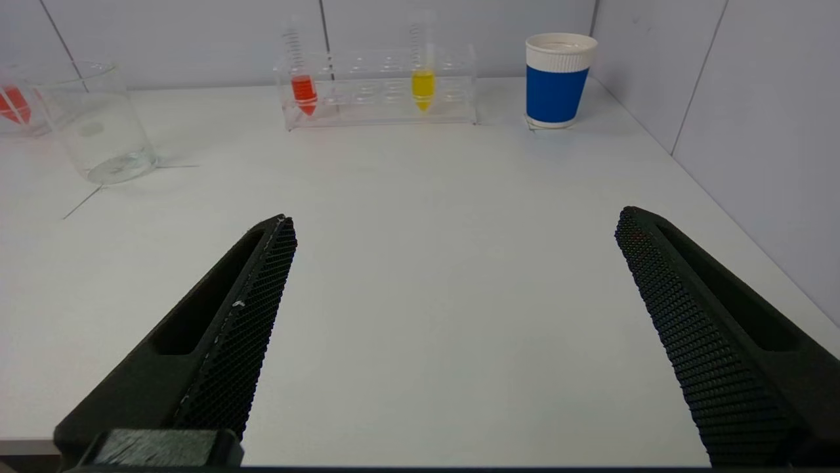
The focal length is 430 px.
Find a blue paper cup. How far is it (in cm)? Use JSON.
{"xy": [558, 51], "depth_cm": 44.3}
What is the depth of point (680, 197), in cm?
38.3
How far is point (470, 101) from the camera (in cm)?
55.4
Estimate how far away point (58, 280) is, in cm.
32.4
